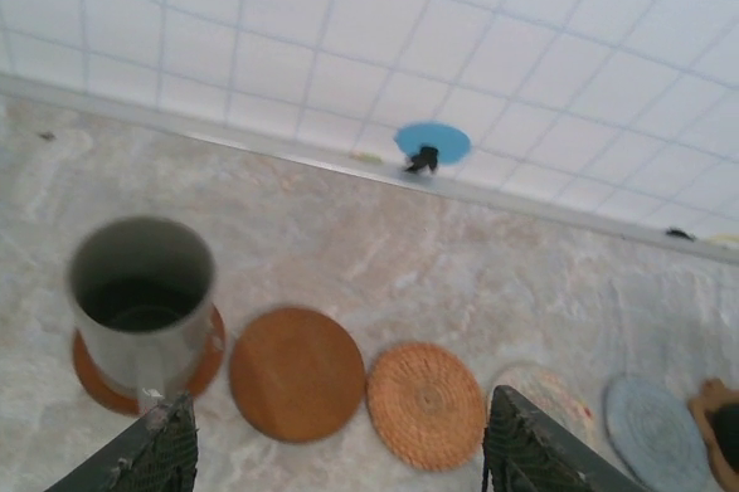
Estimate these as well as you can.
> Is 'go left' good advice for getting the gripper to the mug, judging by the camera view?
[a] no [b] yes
[b]
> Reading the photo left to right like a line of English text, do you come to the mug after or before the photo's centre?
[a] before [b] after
[a]
